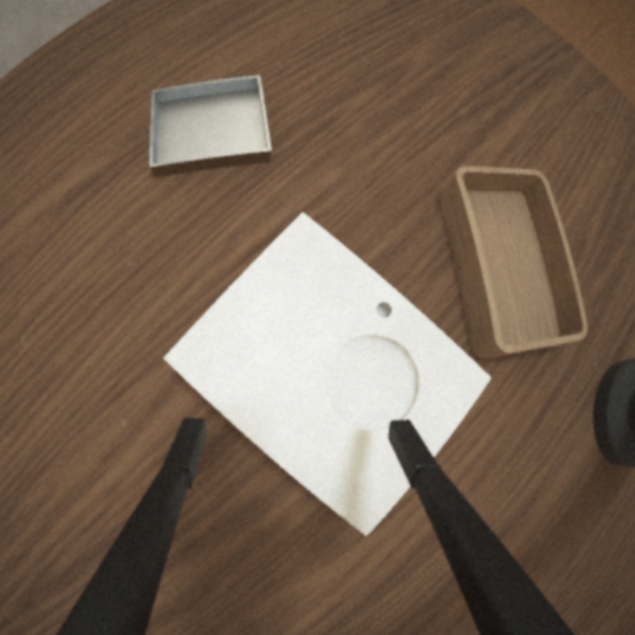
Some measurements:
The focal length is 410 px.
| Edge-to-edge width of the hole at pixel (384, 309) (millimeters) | 9 |
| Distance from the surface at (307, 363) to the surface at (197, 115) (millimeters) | 217 |
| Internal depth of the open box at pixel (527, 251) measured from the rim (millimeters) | 29 |
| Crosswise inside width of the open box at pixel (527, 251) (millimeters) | 75 |
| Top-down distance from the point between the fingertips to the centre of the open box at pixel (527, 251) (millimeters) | 193 |
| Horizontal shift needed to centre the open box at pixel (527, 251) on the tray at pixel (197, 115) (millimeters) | 248 |
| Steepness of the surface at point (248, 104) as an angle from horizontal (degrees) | 0 |
